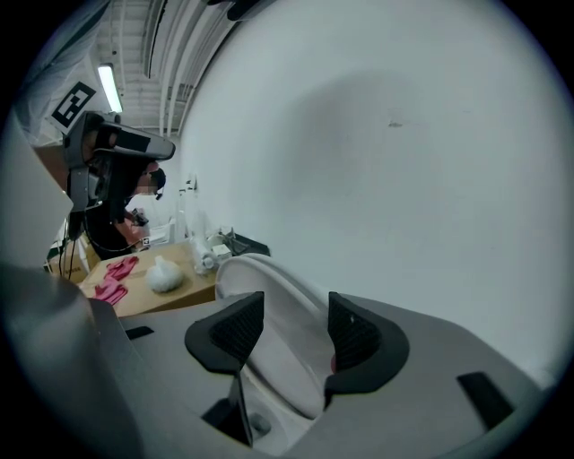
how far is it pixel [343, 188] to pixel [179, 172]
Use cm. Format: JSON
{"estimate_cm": 325.9}

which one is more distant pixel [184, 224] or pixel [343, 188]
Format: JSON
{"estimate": "pixel [184, 224]"}

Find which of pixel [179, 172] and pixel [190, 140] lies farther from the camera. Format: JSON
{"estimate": "pixel [179, 172]"}

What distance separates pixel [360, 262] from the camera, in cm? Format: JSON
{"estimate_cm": 27.7}

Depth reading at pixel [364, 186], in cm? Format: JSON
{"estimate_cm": 25.0}

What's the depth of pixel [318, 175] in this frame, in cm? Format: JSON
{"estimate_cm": 31.8}

